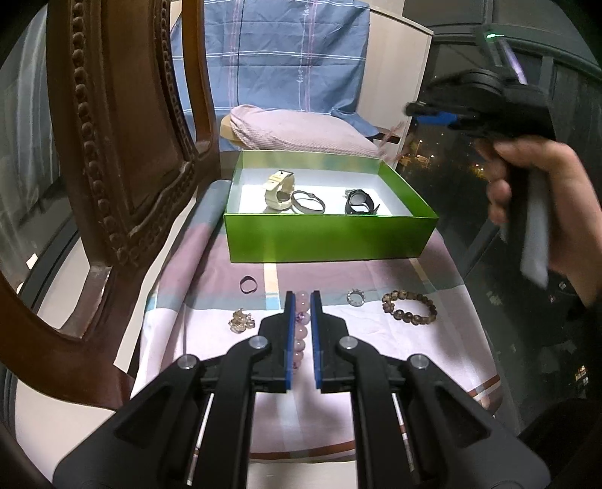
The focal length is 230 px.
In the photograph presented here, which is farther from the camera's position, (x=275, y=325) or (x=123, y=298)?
(x=123, y=298)

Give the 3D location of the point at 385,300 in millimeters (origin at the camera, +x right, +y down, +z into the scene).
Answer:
(98, 71, 249)

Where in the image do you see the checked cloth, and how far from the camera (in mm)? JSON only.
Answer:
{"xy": [211, 263], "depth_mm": 267}

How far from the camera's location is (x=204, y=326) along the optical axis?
204mm

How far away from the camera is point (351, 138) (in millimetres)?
508

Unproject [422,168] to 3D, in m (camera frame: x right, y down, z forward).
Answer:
(0.647, -0.375, 1.070)

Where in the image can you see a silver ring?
(356, 298)

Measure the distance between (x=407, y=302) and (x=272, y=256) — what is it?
0.175 metres

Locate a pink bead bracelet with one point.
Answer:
(302, 331)

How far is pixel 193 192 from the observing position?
280 mm

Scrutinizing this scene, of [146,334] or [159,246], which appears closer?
[146,334]

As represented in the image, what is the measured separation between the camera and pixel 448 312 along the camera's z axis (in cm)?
24.3

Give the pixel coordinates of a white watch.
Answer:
(280,192)

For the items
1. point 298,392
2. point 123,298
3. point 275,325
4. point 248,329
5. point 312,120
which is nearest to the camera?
point 275,325

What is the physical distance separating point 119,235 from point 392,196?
403 mm

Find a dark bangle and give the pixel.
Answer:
(309,202)

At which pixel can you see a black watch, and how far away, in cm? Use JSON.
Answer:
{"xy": [359, 203], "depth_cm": 39.1}

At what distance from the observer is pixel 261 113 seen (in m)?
0.601

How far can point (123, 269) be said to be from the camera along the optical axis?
0.136 m

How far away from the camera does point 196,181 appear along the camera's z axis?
0.925ft

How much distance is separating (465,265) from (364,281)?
2.391 ft

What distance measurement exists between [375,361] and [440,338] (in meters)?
0.215

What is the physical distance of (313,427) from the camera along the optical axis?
0.469 ft
